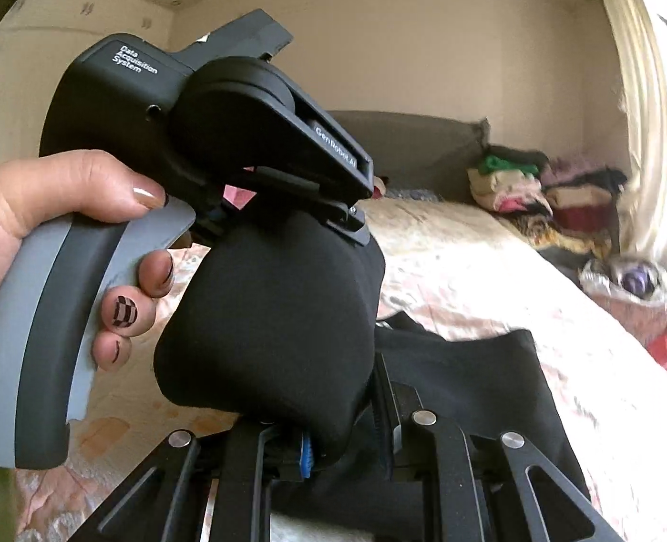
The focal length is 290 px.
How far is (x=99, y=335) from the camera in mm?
76

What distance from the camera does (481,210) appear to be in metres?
1.428

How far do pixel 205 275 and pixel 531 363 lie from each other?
258 millimetres

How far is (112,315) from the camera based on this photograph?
76mm

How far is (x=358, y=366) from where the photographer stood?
96 millimetres

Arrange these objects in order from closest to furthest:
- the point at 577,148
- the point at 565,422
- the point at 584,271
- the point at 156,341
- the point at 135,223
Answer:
the point at 135,223 < the point at 565,422 < the point at 156,341 < the point at 584,271 < the point at 577,148

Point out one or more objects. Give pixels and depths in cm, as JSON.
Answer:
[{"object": "garment", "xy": [482, 395], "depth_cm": 19.9}]

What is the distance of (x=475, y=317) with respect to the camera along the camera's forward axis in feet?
1.202

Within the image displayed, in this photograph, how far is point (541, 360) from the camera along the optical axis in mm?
266

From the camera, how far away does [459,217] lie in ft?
3.858

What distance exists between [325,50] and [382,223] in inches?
71.65

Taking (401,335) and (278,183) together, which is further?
(401,335)

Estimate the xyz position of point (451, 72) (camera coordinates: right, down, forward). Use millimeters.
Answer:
(855, -1504, 1688)

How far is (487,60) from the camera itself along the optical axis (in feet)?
5.172

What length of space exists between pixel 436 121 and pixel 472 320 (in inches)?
73.64

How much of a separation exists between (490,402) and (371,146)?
6.188 ft

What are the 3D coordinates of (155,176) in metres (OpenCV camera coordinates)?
(-0.063, -0.034, 0.086)

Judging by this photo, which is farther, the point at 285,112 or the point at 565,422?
the point at 565,422
